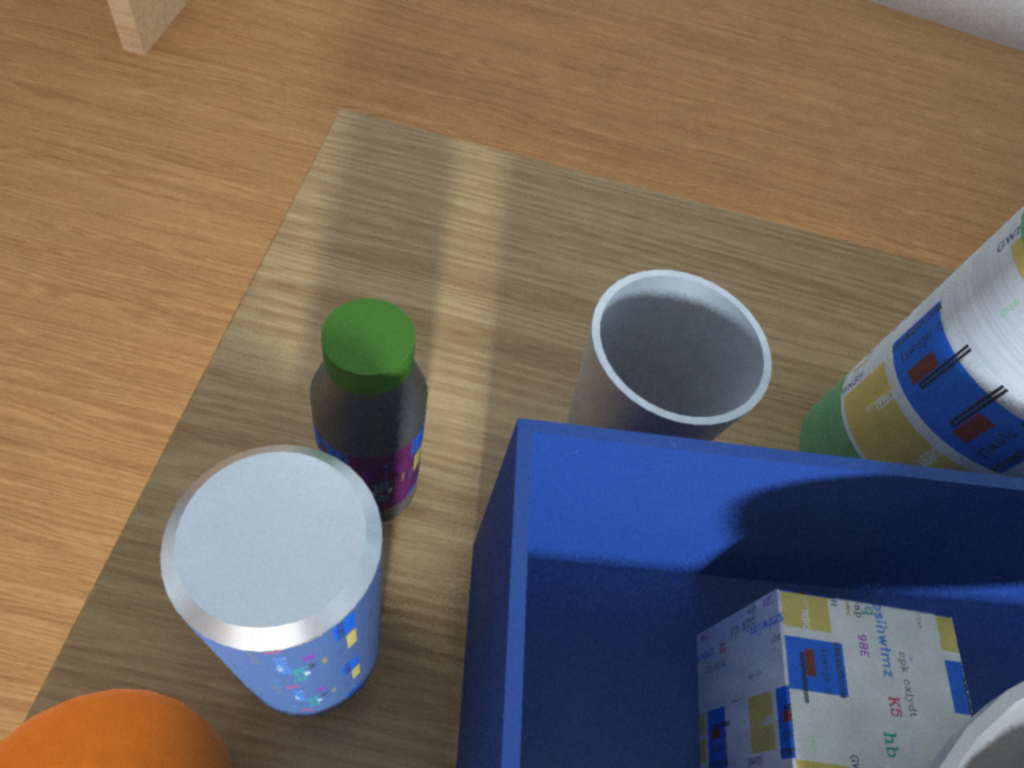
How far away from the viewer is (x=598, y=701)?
29.3 cm

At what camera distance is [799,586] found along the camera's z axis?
334 millimetres

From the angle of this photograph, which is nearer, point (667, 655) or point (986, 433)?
point (986, 433)

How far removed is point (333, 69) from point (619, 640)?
5.443 ft

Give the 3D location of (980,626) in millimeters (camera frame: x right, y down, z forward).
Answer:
(221, 114, 338)

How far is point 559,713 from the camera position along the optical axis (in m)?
0.288

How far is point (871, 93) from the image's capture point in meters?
1.971

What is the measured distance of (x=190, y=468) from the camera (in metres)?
0.319

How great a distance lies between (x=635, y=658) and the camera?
0.999 feet

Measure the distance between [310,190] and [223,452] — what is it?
0.170 meters

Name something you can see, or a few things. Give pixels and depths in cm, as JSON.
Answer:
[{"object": "can", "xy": [281, 574], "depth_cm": 17.2}]

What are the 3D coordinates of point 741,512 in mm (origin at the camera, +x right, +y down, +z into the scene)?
(85, 47, 265)

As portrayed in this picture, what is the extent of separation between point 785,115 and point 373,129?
169.9cm

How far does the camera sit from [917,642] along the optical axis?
248 millimetres

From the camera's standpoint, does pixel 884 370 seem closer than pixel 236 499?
No

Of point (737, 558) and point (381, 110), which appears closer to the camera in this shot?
point (737, 558)

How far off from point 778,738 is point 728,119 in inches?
71.51

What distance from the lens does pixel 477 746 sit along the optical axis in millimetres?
219
